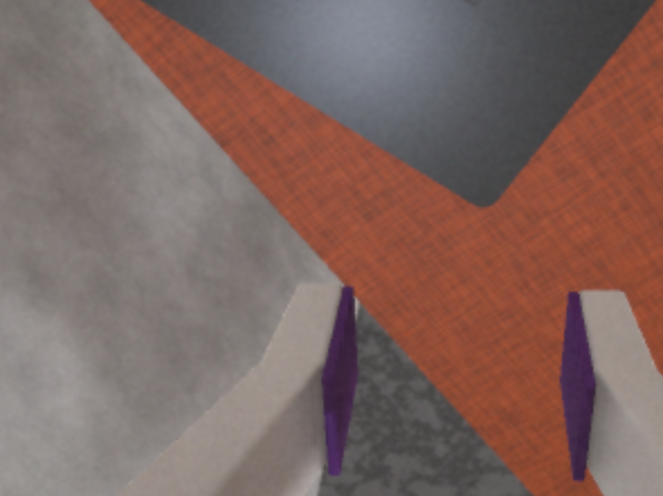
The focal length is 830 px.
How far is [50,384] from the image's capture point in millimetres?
769

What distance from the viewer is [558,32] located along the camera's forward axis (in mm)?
413

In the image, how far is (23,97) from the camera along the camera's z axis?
0.93 metres

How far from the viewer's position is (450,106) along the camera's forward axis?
17.46 inches
